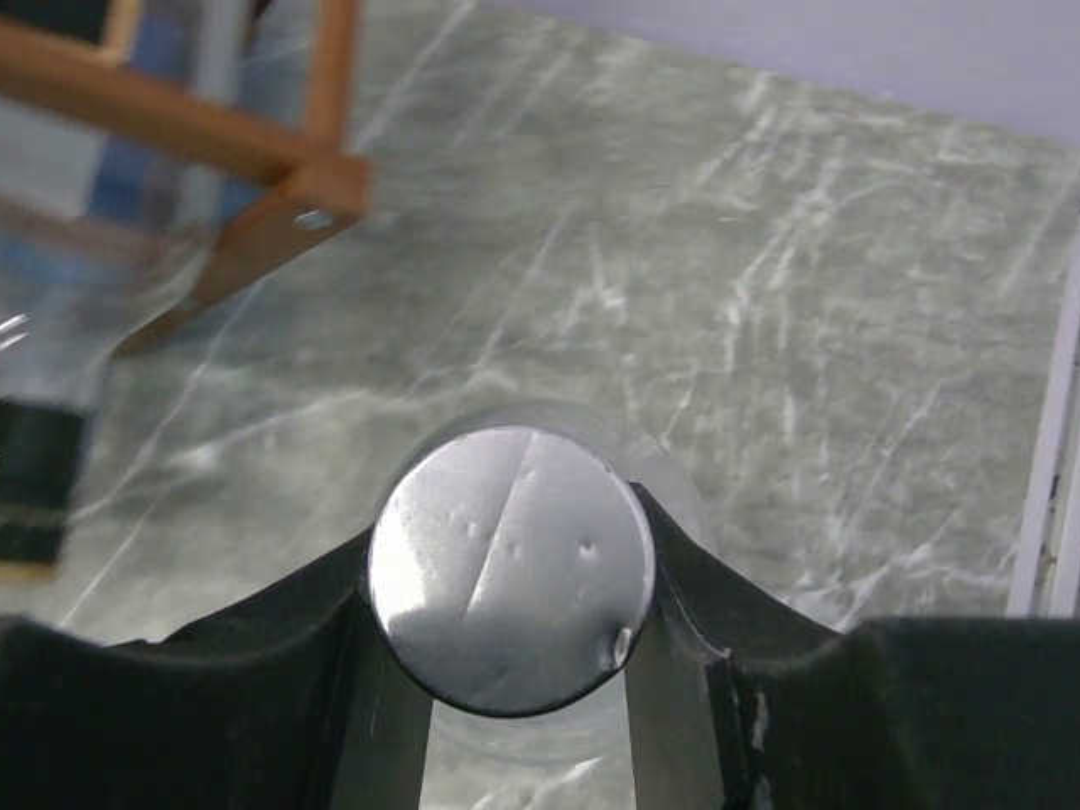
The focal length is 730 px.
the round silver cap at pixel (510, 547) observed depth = 85mm
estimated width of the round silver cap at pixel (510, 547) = 33mm
